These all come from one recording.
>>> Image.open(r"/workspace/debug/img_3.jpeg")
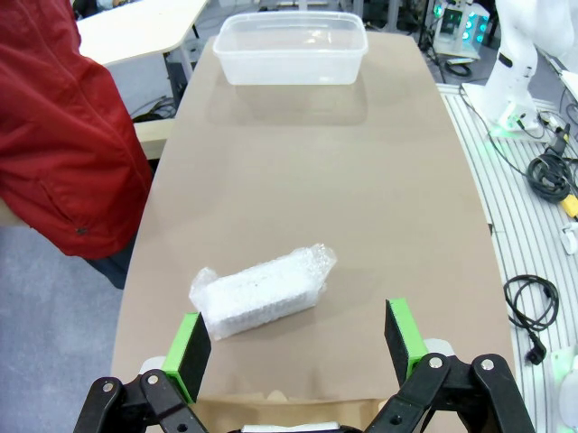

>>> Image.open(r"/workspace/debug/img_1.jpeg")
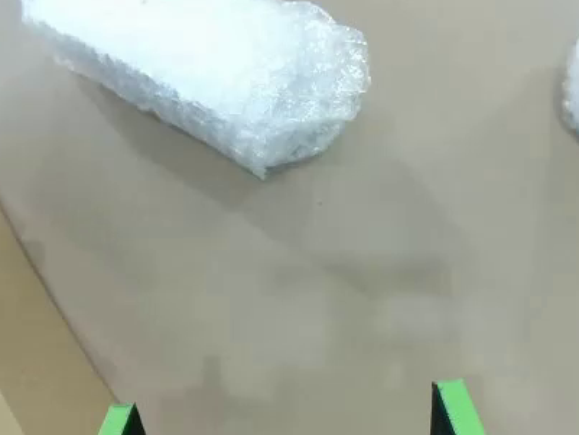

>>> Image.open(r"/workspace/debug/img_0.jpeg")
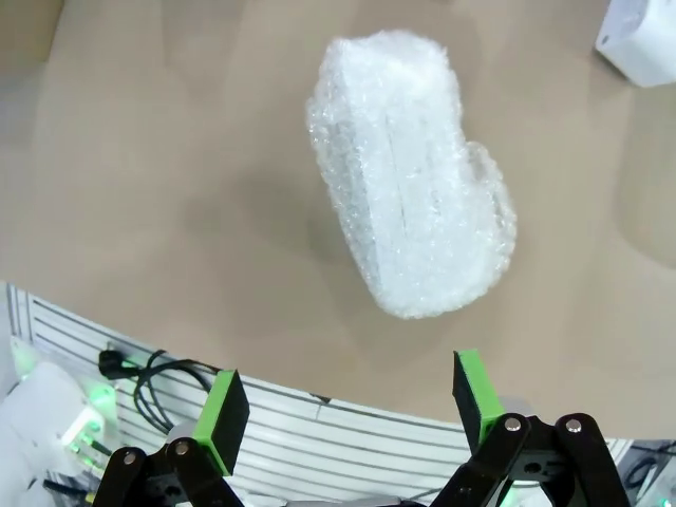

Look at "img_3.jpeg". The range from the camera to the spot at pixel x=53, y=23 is three hundred sixty millimetres.
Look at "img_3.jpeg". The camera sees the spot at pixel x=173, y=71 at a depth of one thousand six hundred millimetres.
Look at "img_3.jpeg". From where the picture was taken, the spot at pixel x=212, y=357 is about four hundred fourteen millimetres away.
